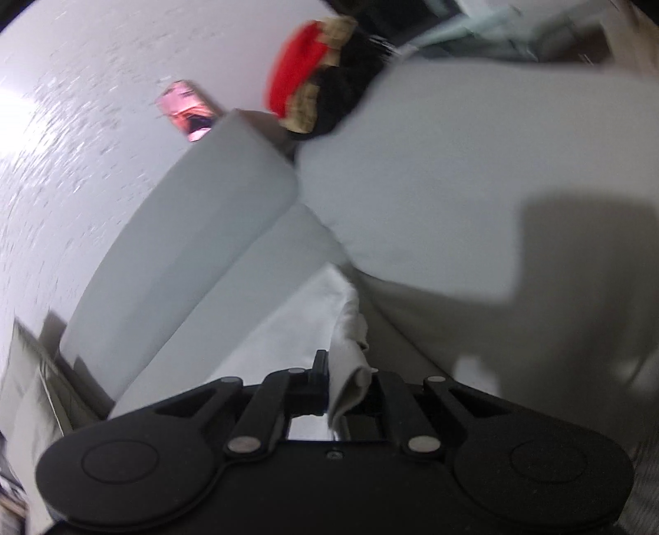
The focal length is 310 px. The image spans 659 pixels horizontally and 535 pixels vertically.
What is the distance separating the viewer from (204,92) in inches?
21.97

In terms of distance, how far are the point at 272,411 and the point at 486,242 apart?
0.15m

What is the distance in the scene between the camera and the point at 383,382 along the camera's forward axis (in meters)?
0.09

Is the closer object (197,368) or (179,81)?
(197,368)

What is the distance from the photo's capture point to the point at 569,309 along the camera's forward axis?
11.5 cm

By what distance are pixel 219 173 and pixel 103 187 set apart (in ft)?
1.18

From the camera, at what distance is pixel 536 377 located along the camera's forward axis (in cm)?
12.7

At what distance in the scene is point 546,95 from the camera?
14.5 centimetres

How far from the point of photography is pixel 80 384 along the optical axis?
25.54 inches

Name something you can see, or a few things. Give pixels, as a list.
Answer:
- white garment [288,329]

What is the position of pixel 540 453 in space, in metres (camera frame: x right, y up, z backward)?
(0.043, -0.035, -0.046)

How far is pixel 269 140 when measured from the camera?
56.1 centimetres

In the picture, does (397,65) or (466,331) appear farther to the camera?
(397,65)

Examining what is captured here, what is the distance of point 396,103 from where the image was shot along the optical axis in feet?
1.03

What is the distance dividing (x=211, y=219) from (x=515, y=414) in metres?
0.60

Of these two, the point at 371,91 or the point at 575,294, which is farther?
the point at 371,91

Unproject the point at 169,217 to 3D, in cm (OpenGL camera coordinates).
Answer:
(-34.4, 13.9, -55.3)

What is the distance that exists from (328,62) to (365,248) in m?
0.33
